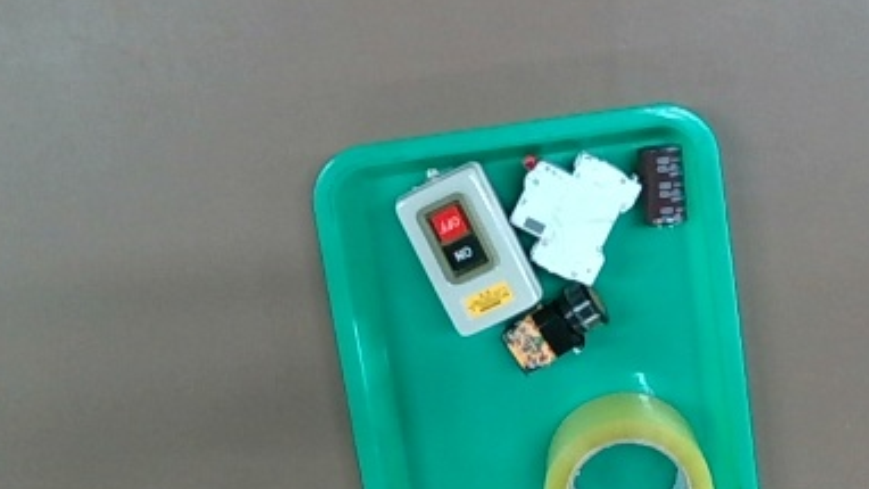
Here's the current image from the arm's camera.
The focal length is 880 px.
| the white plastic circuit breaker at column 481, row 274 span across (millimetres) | 59 |
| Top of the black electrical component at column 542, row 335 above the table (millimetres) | 30 |
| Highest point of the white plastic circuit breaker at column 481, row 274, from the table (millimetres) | 55 |
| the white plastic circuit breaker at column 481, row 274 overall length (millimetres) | 101 |
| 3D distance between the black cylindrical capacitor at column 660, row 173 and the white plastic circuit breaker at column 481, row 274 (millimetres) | 130 |
